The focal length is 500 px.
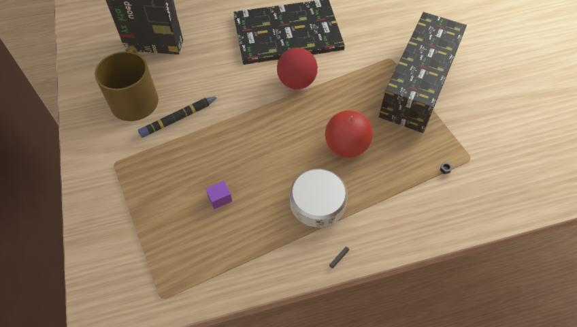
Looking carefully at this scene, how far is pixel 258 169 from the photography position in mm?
791

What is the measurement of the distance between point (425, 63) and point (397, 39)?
15.1 cm

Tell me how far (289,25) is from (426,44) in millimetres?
262

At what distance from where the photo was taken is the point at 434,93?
2.562 ft

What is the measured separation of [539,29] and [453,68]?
208mm

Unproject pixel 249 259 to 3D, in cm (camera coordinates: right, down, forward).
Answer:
(-5.6, 13.6, 71.2)

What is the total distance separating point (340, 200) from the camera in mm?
722

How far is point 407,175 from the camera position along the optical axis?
0.78 metres

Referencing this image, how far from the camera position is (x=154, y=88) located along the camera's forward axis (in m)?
0.84

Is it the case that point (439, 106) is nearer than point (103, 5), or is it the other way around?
point (439, 106)

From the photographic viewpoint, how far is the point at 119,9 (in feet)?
2.77

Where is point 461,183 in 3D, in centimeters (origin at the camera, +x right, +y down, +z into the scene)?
(27.0, 3.1, 77.9)

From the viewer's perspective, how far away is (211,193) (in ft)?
2.43

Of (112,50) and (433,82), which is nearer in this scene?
(433,82)

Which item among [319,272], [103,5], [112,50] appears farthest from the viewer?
[103,5]

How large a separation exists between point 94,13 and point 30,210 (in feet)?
1.52

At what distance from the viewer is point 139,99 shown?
0.81 meters
